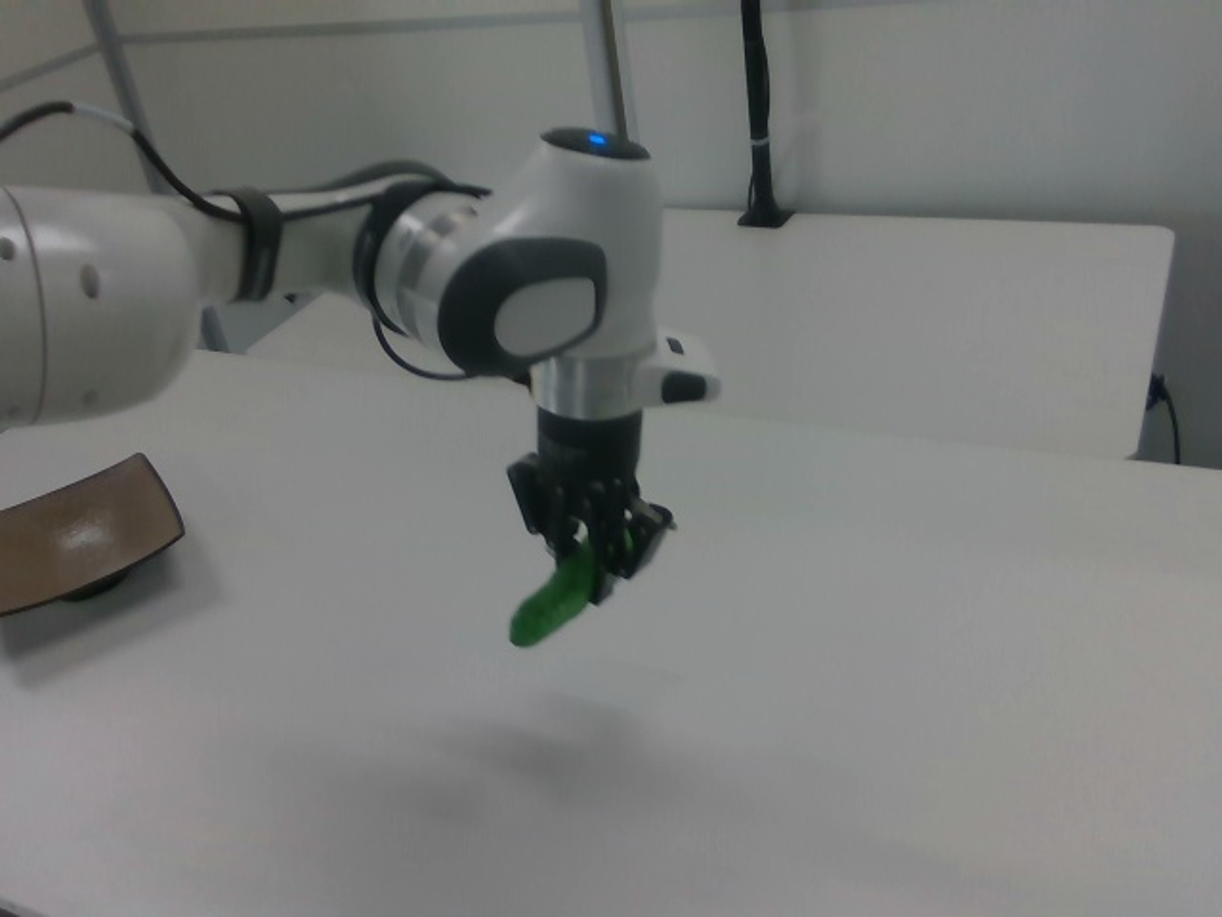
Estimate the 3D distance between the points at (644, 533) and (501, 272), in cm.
24.3
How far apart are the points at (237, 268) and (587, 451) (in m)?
0.254
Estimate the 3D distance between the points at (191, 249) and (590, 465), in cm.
31.5
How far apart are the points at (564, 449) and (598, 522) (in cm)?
7.0
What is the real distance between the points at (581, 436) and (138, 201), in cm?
32.4
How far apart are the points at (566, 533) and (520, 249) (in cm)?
28.9
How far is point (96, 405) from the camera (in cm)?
53.3
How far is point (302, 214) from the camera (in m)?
0.689
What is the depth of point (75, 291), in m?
0.499
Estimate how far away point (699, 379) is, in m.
0.776
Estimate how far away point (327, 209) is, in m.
0.703
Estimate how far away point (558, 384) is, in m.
0.756
